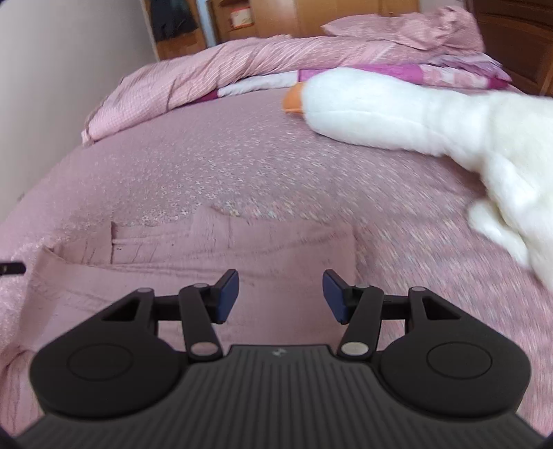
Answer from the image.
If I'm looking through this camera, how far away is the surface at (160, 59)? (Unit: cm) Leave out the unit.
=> 259.3
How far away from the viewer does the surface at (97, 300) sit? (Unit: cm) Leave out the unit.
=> 22.1
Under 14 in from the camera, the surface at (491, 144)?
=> Yep.
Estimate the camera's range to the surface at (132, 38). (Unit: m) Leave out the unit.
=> 2.071
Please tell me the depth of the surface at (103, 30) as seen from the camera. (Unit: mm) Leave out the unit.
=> 1624
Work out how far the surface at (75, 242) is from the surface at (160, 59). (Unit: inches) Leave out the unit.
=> 130.2
